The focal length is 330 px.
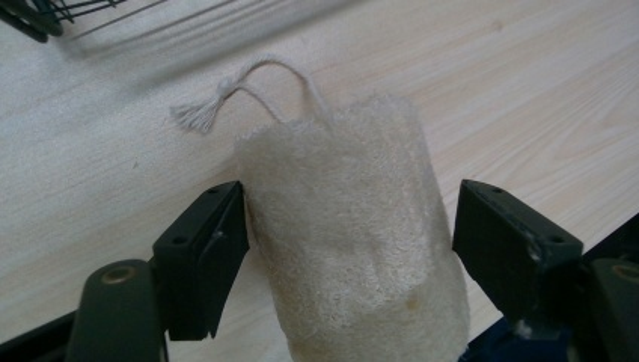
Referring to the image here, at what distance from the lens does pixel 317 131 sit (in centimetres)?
7.5

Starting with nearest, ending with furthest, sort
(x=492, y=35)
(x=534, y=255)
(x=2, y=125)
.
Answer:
1. (x=534, y=255)
2. (x=2, y=125)
3. (x=492, y=35)

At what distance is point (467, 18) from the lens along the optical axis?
15.3 cm

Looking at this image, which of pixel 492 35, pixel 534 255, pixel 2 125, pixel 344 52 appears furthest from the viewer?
pixel 492 35

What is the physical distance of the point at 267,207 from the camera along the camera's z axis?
0.08 metres

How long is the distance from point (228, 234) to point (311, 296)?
26 millimetres

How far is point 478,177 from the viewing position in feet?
0.56

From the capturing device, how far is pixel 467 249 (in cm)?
9.2

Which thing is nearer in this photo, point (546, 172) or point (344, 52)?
point (344, 52)

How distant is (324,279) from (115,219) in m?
0.08

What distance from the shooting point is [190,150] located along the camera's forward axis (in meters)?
0.12

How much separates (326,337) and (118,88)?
10.4 cm

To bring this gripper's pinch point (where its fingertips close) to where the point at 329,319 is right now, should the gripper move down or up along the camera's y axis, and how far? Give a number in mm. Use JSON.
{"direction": "down", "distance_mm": 26}

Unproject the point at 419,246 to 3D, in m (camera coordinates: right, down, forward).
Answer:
(0.024, 0.016, 0.080)

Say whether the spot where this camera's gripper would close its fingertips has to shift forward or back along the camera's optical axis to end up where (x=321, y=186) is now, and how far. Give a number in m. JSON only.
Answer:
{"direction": "back", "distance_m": 0.036}

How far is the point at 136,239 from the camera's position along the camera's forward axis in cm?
12.0

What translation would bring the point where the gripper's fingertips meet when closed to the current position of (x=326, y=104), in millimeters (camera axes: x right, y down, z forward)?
(-7, -39, 23)

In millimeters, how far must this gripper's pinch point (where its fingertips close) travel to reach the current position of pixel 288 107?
47

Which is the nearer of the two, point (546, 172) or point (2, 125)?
point (2, 125)

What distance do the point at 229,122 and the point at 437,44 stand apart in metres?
0.10

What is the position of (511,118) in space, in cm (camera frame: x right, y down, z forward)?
(10.1, -3.3, 17.1)

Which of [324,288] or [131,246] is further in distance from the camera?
[131,246]

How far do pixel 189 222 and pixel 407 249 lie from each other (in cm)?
5.2

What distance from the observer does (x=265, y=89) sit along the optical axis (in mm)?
128

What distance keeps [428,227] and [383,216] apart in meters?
0.01

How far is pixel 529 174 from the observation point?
7.12 inches

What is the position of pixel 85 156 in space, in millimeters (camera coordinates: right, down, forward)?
(-80, -9, 111)
